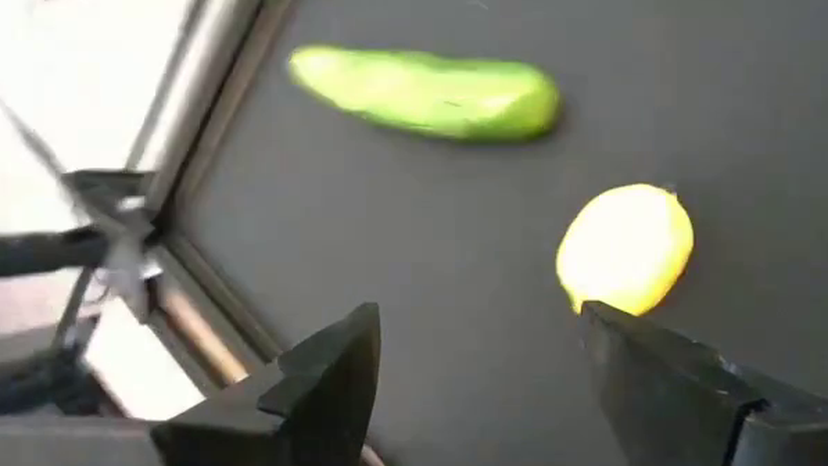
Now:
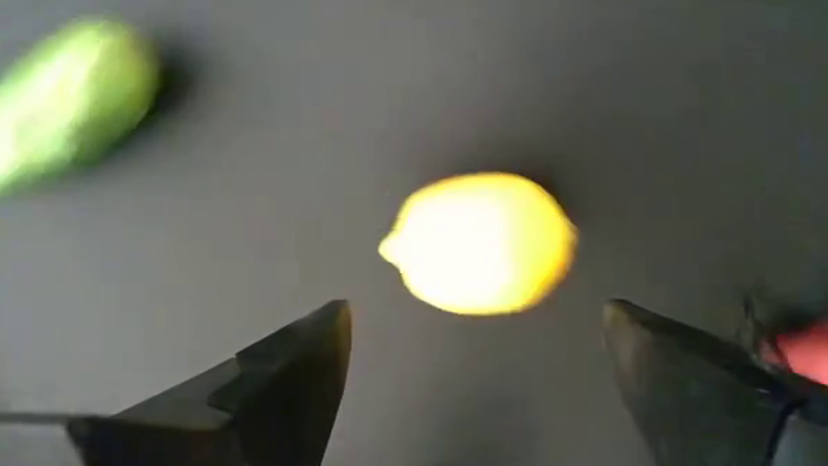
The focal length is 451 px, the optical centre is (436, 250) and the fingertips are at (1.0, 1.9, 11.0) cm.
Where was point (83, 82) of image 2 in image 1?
[510, 104]
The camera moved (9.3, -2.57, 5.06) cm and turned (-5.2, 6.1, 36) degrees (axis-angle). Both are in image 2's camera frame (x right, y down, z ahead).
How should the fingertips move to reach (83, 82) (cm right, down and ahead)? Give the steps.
Match in image 1: (510, 104)
Lens distortion: small
With the camera's turn undone = (510, 104) rotated by (5.2, -6.1, -36) degrees = (350, 58)
Disparity in x = 350 - 83 = 267 px
Pixels from centre = 350 - 436 = -86 px
Depth = (focal length · move right - pixels from centre · move ahead) / disparity = (451 · 9.3 - (-86) · 5.06) / 267 = (4194.3 - (-435.16)) / 267 = 4629.46 / 267 = 17.3 cm
Right of the camera ≈ -13.7 cm
Down from the camera ≈ -6.5 cm
Offset = (right, down, depth) - fingertips = (-13.7, -6.5, 17.3) - (1.0, 1.9, 11.0) = (-14.7, -8.4, 6.3) cm
Between the fingers? no
